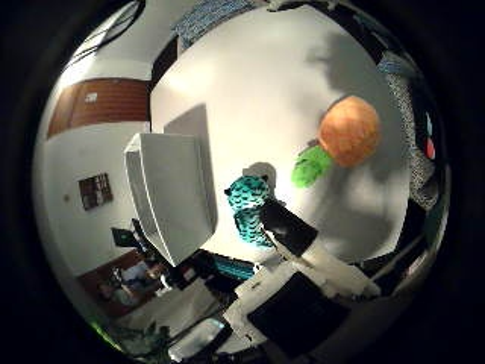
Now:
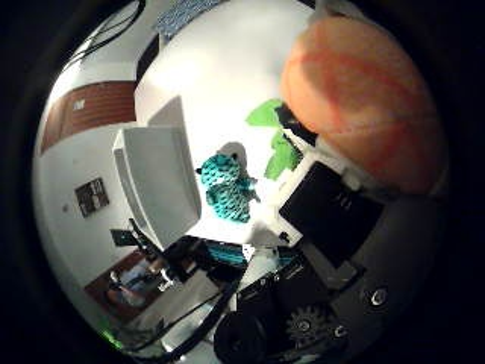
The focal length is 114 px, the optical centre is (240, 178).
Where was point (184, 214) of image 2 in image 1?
[199, 229]
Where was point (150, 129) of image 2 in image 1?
[170, 136]
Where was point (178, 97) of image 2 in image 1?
[202, 106]
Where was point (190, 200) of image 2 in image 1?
[206, 215]
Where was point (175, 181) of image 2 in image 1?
[193, 194]
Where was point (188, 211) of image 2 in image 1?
[203, 226]
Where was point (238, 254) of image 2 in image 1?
[248, 270]
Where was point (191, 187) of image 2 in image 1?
[209, 200]
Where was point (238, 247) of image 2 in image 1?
[249, 265]
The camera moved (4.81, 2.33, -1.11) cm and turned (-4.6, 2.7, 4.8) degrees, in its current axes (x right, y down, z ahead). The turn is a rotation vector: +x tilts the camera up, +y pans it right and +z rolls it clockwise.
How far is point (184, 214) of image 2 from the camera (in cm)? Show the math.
In image 1: (199, 229)
Lens distortion: too large to triangulate
Depth by eye ~ 31.6 cm
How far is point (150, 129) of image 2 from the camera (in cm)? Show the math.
In image 1: (170, 136)
Lens distortion: too large to triangulate
Depth by eye ~ 22.4 cm
